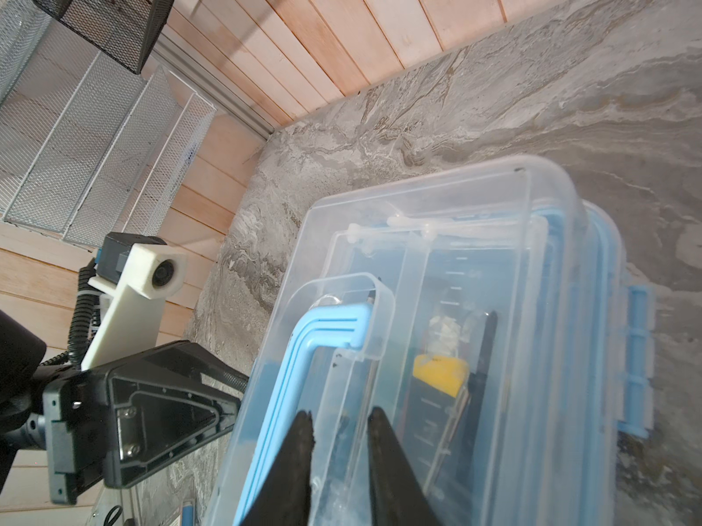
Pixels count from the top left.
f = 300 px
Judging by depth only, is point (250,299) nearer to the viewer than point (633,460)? Nope.
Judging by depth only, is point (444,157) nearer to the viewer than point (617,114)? Nope.
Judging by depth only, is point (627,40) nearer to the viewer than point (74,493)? Nope.
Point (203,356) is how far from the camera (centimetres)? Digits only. 21.4
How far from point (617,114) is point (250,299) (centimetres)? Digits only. 45.6
